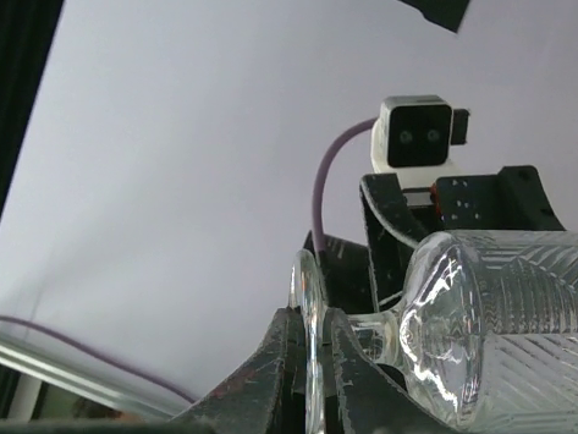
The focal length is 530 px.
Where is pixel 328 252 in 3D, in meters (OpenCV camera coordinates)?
(0.029, 0.026, 0.376)

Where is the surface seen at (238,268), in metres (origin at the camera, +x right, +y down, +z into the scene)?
(-0.073, 0.077, 0.793)

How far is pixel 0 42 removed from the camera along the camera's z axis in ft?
7.860

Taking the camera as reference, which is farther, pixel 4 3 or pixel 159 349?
pixel 4 3

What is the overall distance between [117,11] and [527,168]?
630 mm

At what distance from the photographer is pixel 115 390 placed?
0.823 metres

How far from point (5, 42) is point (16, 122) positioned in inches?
16.59

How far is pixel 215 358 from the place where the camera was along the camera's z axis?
2.699ft

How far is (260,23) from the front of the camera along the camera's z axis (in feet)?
2.398

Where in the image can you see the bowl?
[556,329]

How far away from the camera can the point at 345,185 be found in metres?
0.752

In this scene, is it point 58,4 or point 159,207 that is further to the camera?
point 58,4

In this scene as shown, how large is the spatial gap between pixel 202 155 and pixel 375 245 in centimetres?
51.5

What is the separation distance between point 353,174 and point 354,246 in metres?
0.381

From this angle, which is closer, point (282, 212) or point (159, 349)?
point (282, 212)

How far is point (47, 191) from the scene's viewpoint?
80.8cm

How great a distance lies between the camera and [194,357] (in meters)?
0.826

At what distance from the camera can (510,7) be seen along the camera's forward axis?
689mm
